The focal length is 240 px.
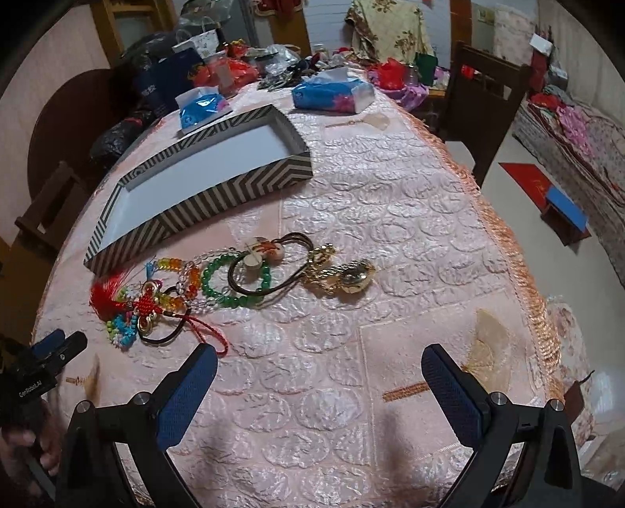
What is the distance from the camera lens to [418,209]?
21.8 centimetres

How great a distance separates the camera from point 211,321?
0.591 ft

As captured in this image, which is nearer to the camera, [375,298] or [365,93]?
[375,298]

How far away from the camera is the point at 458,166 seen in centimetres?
24.9

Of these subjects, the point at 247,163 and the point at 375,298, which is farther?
the point at 247,163

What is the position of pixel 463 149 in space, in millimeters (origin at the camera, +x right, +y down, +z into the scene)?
(1114, -813, 1441)

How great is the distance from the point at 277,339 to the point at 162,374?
0.109 meters

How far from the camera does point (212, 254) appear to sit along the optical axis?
219 mm

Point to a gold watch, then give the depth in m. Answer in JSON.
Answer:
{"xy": [345, 277], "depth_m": 0.178}

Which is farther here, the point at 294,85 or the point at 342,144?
the point at 294,85

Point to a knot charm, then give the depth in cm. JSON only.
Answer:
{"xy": [109, 297], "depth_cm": 21.8}

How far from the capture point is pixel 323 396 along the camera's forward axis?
0.445 feet

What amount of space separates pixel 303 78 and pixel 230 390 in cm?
51.9

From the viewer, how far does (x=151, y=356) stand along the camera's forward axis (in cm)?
16.8

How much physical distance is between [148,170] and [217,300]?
35.9cm

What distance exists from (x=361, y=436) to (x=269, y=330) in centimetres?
9.9

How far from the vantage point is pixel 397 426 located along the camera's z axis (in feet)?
0.379

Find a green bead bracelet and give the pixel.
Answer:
(235, 281)

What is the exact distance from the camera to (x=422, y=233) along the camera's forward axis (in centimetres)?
20.0

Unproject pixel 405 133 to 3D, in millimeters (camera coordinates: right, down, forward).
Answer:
(136, -182, 312)
